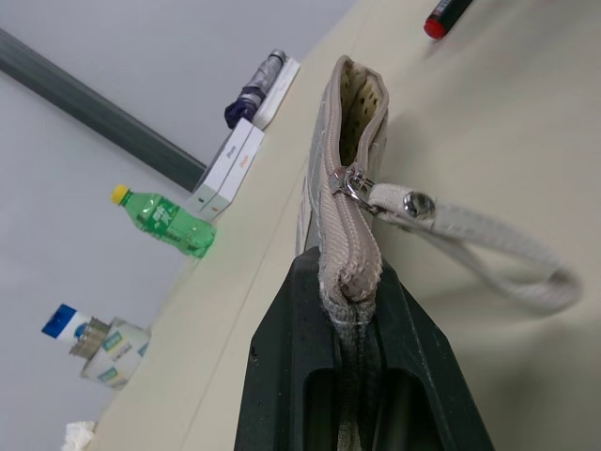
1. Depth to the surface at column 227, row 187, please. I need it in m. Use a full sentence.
By my estimate, the surface at column 227, row 187 is 0.599 m from the camera.
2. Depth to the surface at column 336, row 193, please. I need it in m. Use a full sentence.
By my estimate, the surface at column 336, row 193 is 0.086 m from the camera.
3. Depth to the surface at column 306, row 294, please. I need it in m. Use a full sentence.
By my estimate, the surface at column 306, row 294 is 0.068 m from the camera.
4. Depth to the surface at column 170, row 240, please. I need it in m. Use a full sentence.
By my estimate, the surface at column 170, row 240 is 0.535 m from the camera.
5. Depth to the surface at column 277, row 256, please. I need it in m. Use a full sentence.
By my estimate, the surface at column 277, row 256 is 0.310 m from the camera.
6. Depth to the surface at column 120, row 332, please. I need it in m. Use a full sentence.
By my estimate, the surface at column 120, row 332 is 0.530 m from the camera.
